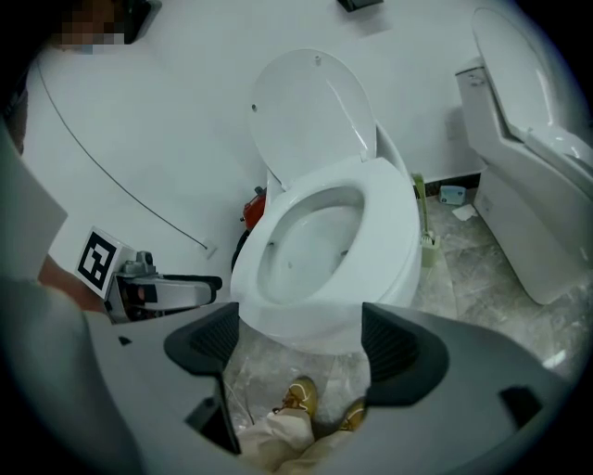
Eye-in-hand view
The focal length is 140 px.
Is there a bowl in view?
Yes.

